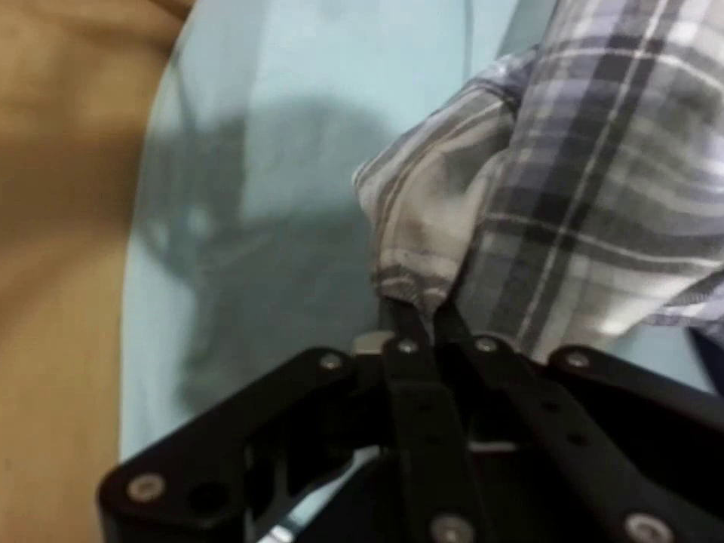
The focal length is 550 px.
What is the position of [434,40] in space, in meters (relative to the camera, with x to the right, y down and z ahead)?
(0.041, -0.132, 0.321)

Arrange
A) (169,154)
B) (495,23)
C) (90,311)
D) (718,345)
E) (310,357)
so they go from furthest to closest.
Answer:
(169,154) > (90,311) > (495,23) > (718,345) > (310,357)

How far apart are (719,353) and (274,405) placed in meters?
0.259

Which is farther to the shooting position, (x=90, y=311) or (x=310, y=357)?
(x=90, y=311)

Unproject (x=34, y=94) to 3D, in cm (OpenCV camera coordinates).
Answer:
(-18.8, -10.2, 30.5)

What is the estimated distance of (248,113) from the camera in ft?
1.147

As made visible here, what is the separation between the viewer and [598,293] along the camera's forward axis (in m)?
0.152

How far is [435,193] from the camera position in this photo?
158mm

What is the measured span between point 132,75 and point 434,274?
1.052 ft

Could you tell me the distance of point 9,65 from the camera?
0.949 ft

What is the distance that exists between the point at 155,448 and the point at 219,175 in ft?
0.934

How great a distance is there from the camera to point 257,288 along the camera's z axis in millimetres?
349

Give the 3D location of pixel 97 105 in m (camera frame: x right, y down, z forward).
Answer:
(-0.174, -0.110, 0.352)

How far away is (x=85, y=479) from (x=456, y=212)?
0.311 m

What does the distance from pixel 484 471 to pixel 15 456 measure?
296mm

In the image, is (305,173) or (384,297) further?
(305,173)

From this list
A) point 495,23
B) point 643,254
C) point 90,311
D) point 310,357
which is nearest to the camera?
point 310,357

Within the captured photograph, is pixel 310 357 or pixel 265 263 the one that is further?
pixel 265 263

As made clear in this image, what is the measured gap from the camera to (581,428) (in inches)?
3.78

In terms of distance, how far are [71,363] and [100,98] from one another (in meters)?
0.174

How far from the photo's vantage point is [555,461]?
0.288ft

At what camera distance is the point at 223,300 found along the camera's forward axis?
354 mm

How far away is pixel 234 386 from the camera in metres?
0.350
